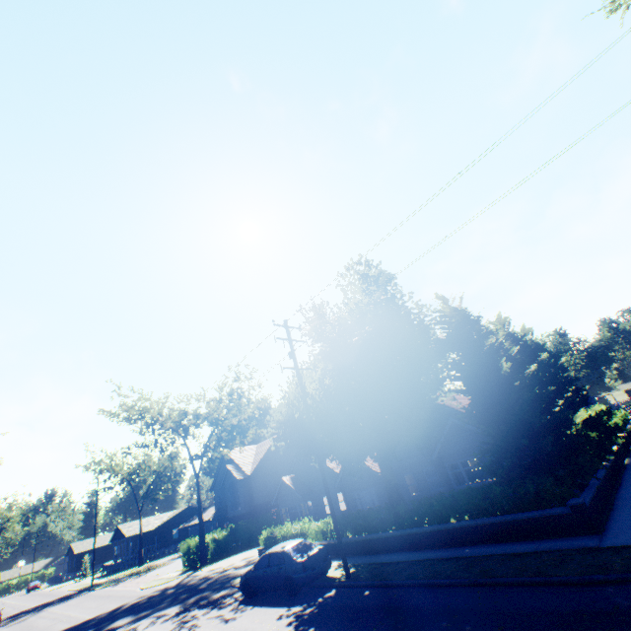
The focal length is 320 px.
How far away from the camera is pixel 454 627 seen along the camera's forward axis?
7.24m

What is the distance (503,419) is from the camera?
1375cm

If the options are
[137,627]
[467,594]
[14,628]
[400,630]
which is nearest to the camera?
[400,630]

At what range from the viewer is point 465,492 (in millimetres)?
13297

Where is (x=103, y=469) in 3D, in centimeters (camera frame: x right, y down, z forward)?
(-3384, 2458, 5025)

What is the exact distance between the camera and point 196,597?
1730cm

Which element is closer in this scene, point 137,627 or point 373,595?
point 373,595

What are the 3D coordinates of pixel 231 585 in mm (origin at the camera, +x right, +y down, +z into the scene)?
(-4726, 15117, 17688)

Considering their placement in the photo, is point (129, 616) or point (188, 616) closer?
point (188, 616)

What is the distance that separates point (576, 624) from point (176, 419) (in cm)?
3653

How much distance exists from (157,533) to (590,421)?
68.9 meters

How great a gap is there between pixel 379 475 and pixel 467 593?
58.3ft

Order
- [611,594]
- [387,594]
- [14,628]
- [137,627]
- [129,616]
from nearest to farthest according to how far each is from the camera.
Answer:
[611,594] → [387,594] → [137,627] → [129,616] → [14,628]

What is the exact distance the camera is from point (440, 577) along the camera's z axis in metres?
10.0

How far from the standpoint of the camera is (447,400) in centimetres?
2373

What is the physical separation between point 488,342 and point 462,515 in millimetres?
8054

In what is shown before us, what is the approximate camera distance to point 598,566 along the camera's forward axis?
7773mm

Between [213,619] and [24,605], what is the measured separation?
50834 millimetres

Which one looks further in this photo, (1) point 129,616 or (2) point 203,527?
(2) point 203,527

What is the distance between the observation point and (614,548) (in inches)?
332

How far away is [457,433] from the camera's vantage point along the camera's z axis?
71.0ft

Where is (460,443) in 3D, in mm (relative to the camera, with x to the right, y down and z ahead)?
(9874, 8669, 21422)

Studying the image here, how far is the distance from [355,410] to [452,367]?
5.34 m
